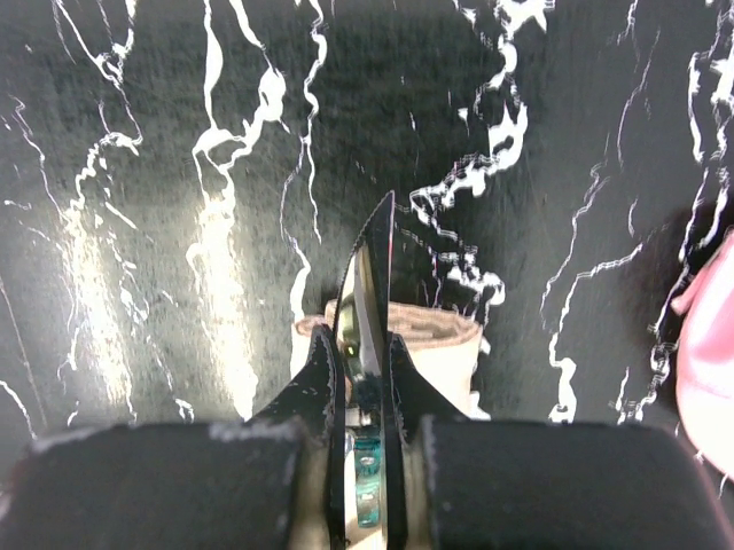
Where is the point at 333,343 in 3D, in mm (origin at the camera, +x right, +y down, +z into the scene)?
(-11, 17, 124)

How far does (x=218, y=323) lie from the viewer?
239 millimetres

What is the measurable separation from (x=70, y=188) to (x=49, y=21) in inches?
2.84

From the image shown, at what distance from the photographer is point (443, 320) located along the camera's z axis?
21.9 centimetres

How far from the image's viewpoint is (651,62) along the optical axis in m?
0.19

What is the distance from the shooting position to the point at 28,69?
199 millimetres

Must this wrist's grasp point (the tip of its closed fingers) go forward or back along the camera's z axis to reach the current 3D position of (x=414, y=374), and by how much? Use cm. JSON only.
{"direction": "back", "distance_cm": 4.8}

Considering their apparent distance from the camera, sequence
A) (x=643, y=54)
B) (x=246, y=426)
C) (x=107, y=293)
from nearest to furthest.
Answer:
1. (x=246, y=426)
2. (x=643, y=54)
3. (x=107, y=293)

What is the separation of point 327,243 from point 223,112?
7.6 cm

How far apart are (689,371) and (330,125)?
19.6 cm

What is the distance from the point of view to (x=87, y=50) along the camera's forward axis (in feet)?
0.64

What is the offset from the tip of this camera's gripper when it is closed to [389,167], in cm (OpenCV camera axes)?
(1.0, -7.1, 5.7)

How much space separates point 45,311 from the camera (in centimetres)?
24.2

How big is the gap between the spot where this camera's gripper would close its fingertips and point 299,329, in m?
0.07

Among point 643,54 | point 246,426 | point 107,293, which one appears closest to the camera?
point 246,426

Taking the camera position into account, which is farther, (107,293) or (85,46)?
(107,293)

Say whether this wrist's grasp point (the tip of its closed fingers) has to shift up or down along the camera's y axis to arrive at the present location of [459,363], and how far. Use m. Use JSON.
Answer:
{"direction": "down", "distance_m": 0.020}

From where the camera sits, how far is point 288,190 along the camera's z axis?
213 millimetres

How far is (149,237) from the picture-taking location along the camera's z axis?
0.22 metres

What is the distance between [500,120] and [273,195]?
0.357 feet

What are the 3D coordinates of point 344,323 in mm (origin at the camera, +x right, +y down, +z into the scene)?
(-8, 13, 132)

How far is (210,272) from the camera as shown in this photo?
0.23 metres

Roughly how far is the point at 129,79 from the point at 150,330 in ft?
0.41

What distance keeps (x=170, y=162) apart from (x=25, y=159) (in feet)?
0.23

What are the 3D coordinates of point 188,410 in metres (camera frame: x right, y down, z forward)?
(-0.107, 0.076, 0.261)

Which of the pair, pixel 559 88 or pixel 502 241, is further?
pixel 502 241

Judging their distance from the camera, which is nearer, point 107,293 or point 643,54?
point 643,54
